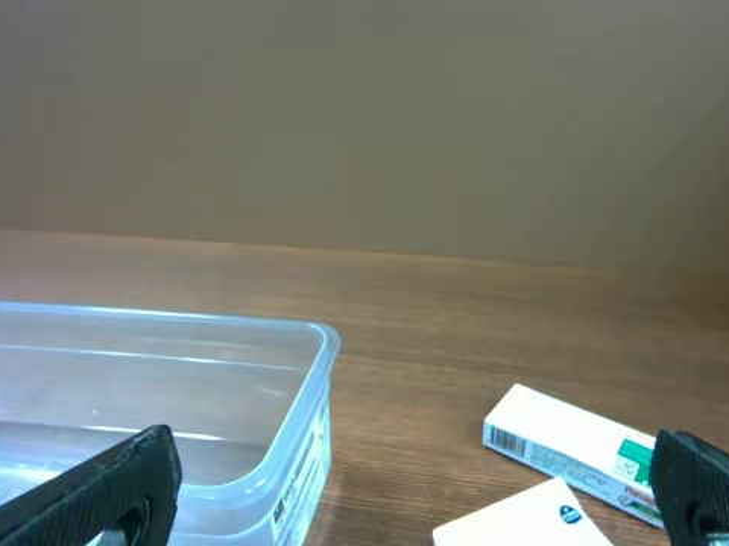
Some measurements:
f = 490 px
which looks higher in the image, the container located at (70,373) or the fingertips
The container located at (70,373).
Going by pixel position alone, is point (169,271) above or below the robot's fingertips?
Above.
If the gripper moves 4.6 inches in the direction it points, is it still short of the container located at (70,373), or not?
yes
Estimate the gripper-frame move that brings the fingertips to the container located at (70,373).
Left by 9.6 inches, down by 5.1 inches, forward by 7.8 inches.
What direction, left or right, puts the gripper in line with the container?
Left.
